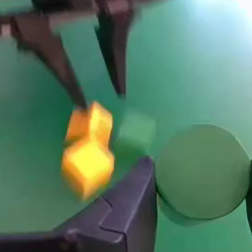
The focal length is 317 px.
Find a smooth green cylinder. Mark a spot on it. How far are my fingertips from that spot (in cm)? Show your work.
Where the fingertips would meet: pixel (204, 169), depth ≈ 10.9 cm
Smooth green cylinder: pixel (199, 170), depth ≈ 9.4 cm
Ahead = object depth - fingertip depth = 9.4 - 10.9 = -1.5 cm
Right of the fingertips ≈ -0.3 cm
Down from the fingertips ≈ -0.2 cm
Total distance = √(ahead² + right² + down²) = √((-1.5)² + (-0.3)² + (-0.2)²) = 1.5 cm
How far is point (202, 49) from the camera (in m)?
0.42
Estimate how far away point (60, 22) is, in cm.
23.9
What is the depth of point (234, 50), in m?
0.44
